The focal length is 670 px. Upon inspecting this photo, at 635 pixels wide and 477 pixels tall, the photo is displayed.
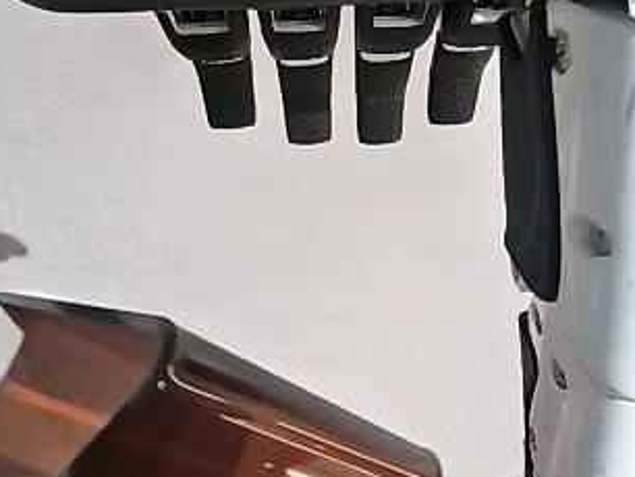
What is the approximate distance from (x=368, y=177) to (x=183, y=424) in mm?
698

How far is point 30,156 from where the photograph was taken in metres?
0.688

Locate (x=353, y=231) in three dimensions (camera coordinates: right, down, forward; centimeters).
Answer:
(5.3, -1.2, 97.4)

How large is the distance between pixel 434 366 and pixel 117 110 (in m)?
0.580

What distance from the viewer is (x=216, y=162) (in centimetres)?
84.5

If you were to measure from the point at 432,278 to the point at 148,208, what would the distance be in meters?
0.490

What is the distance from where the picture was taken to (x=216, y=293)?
793 mm

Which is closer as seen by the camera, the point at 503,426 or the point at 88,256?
the point at 88,256

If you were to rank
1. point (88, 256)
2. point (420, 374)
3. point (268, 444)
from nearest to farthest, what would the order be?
point (268, 444) → point (88, 256) → point (420, 374)

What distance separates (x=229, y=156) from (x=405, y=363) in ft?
1.274

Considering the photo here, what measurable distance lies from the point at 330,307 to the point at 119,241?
0.996ft

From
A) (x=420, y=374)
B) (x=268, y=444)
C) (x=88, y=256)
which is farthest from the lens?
(x=420, y=374)

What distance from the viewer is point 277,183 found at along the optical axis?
2.955 feet

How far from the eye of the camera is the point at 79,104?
0.740m

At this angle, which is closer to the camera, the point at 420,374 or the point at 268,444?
the point at 268,444

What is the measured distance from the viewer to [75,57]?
75.4cm

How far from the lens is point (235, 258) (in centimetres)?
82.2

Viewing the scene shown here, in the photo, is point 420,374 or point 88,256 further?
point 420,374

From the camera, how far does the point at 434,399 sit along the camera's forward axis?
991mm

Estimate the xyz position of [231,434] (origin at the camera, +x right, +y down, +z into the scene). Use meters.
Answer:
(-0.049, 0.111, 0.395)

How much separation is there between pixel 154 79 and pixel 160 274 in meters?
0.246

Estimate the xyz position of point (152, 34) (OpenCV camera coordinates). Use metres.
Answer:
(-0.208, -0.259, 0.832)

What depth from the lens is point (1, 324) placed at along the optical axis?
630 millimetres
